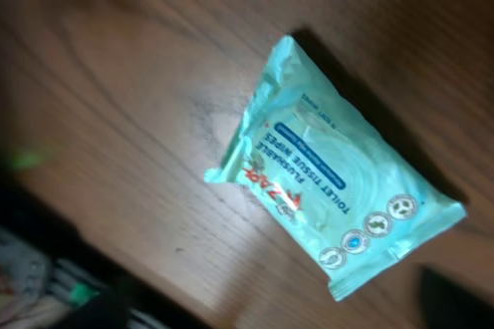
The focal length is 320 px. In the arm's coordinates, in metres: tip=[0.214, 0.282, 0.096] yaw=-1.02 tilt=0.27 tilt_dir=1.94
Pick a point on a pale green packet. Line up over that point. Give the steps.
Pale green packet: at (355, 204)
Spot straight below the gripper: (307, 191)
Gap right in the picture ≈ 0.025 m
Gap up in the picture ≈ -0.006 m
Picture right, in the arm's axes = (cos(yaw), sin(yaw)) = (cos(-1.02), sin(-1.02)) = (0.523, -0.852)
Picture up, in the arm's axes = (-sin(yaw), cos(yaw)) = (0.852, 0.523)
Move = gap right · picture right + gap up · picture up = 0.025 · (0.523, -0.852) + (-0.006) · (0.852, 0.523) = (0.008, -0.024) m
Target = tip + move = (0.214, 0.282) + (0.008, -0.024) = (0.222, 0.258) m
Length of the move = √(0.008² + (-0.024)²) = 0.025 m
Lined up already (within 0.02 m)? 0.025 ≥ 0.02, so no
